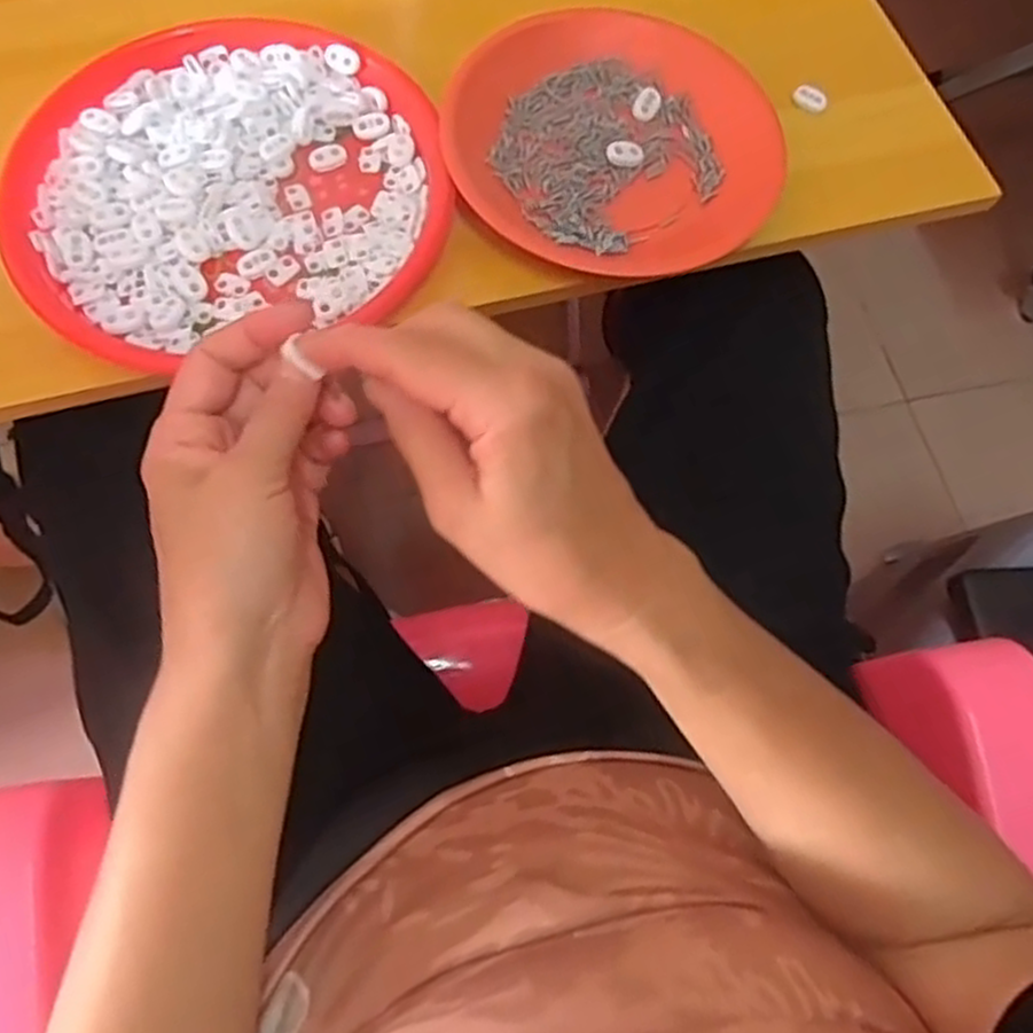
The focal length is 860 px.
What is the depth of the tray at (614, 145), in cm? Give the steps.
Opposite edges: (441, 142), (784, 142)
Real size: about 20.8 cm
Apparent size = 784 - 441 = 343 px
Distance = focal length * real size / apparent size = 860 * 20.8 / 343 = 52.2 cm
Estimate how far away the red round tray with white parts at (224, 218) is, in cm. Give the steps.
Opposite edges: (0, 198), (454, 198)
Real size: about 25.9 cm
Apparent size = 454 - 0 = 454 px
Distance = focal length * real size / apparent size = 860 * 25.9 / 454 = 49.1 cm
